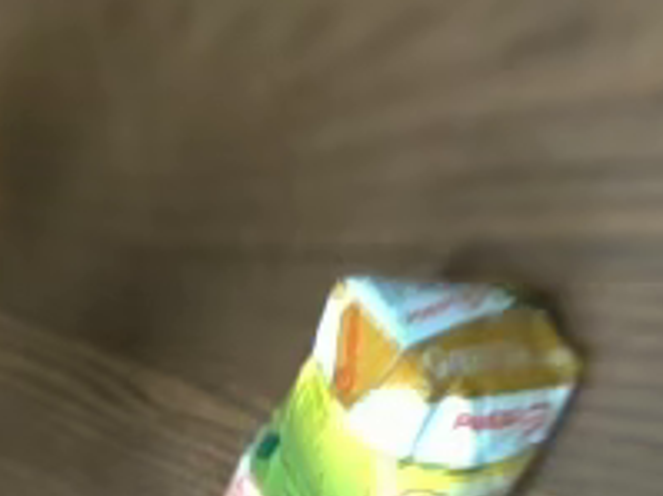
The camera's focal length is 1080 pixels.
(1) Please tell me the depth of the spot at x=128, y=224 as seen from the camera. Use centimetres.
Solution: 37.5 centimetres
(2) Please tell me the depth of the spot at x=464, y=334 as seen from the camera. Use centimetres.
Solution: 24.5 centimetres
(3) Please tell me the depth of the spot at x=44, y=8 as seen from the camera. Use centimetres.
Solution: 39.9 centimetres
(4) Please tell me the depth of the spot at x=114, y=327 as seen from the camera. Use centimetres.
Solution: 38.4 centimetres
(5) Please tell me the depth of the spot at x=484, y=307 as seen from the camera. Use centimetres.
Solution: 25.4 centimetres
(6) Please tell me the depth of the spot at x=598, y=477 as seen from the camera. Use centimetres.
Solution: 26.2 centimetres
